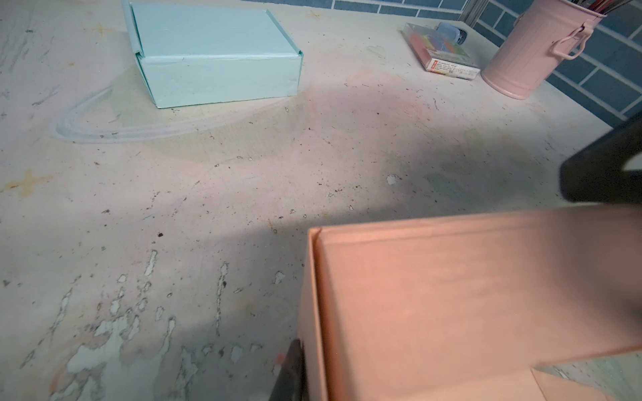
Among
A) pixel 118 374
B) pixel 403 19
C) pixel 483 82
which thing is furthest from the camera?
pixel 403 19

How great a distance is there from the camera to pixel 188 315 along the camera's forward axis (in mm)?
137

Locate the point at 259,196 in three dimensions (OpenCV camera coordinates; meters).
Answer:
(-0.045, -0.018, 0.190)

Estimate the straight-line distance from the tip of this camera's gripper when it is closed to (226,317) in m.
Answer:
0.070

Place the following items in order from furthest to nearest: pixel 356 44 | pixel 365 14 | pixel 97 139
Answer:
pixel 365 14
pixel 356 44
pixel 97 139

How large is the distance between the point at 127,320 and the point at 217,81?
0.205 m

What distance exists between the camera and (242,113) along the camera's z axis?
23.9 cm

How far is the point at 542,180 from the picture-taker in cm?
28.9

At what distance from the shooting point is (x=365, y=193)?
21.5cm

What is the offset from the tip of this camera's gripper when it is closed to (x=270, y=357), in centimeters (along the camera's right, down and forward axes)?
(-2.4, 2.6, 3.9)

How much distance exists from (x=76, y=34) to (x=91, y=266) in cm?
28.1

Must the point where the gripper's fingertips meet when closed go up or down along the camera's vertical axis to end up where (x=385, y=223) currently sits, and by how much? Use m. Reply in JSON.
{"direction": "up", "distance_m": 0.049}

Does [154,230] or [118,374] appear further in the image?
[154,230]

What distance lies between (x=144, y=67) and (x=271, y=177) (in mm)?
136

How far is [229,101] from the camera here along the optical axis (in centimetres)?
24.3

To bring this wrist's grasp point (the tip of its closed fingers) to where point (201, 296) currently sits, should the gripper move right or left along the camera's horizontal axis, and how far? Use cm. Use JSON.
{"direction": "left", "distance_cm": 6.9}

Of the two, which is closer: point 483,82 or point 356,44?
point 356,44

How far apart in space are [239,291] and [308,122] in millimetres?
184

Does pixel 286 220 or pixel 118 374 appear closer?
pixel 118 374

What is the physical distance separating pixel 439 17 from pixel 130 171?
81.2cm

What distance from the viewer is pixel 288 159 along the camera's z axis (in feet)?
0.714

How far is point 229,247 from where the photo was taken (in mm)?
162

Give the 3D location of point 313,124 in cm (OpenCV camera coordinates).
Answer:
(0.0, -9.9, 25.3)

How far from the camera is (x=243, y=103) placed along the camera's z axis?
24.7 centimetres

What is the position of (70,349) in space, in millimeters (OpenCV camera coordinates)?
(-129, 64, 119)

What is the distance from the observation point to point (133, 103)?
0.216 metres

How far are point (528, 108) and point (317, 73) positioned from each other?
1.256ft
